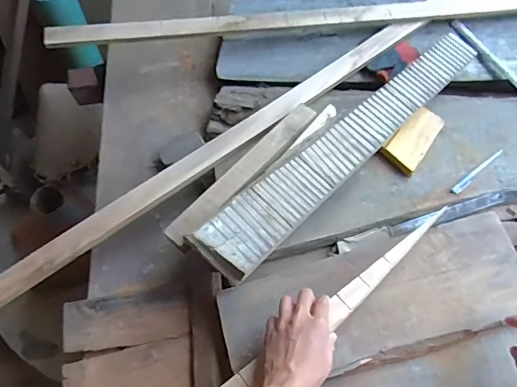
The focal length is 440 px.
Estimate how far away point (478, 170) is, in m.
0.729
